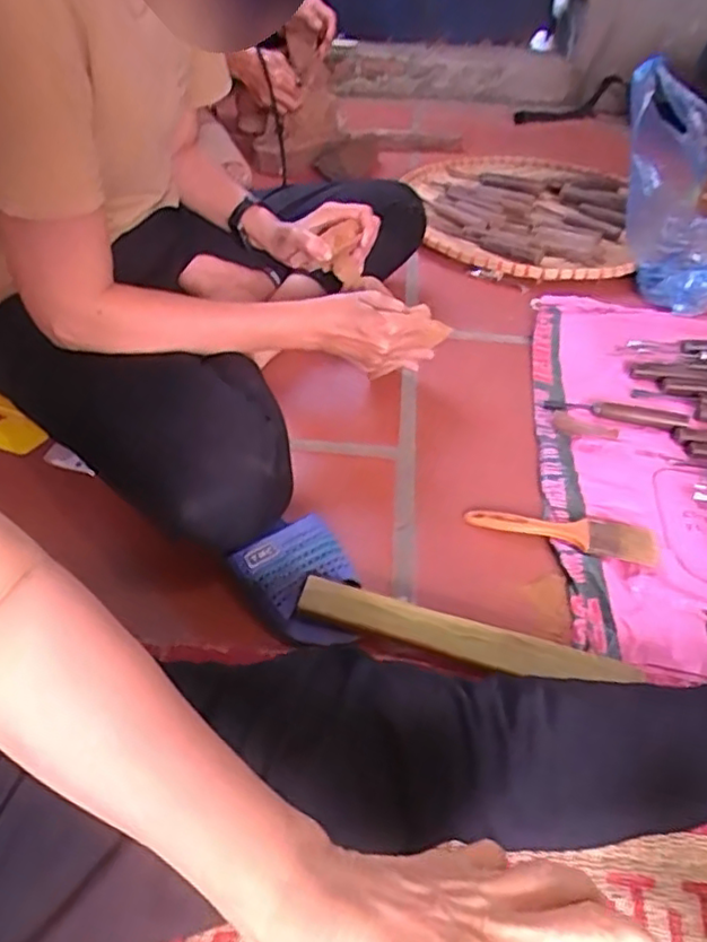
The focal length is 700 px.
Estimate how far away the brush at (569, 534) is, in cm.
69.6
